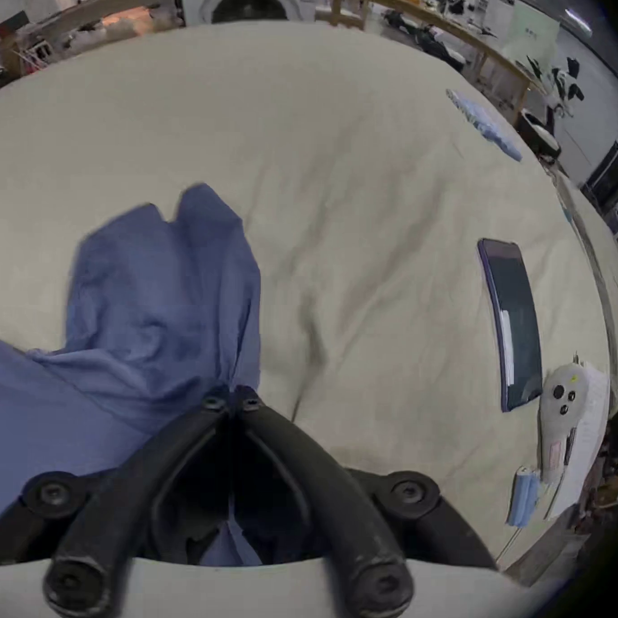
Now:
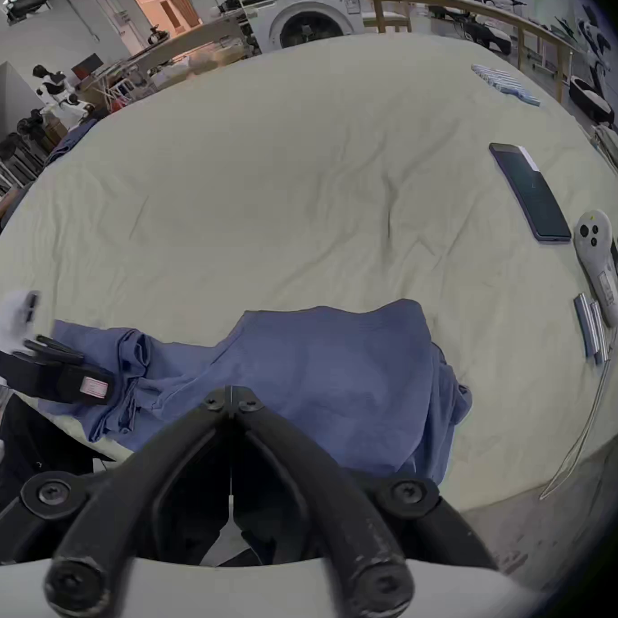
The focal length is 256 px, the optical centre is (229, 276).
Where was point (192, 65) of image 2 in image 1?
[110, 32]
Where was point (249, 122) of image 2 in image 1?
[111, 133]
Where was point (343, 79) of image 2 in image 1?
[273, 74]
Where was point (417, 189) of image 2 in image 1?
[366, 337]
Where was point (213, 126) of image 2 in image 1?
[66, 134]
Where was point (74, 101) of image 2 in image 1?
out of view
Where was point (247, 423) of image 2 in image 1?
on the gripper
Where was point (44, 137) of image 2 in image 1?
out of view
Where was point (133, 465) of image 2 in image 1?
on the gripper
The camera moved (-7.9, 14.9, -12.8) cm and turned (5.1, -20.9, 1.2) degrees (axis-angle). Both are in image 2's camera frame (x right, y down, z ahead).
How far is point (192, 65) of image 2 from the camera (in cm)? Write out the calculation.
Match in image 1: (110, 32)
Lens distortion: too large to triangulate
Depth by eye ≈ 155.5 cm
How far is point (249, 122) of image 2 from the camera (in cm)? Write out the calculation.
Match in image 1: (111, 133)
Lens distortion: too large to triangulate
Depth by eye ≈ 42.7 cm
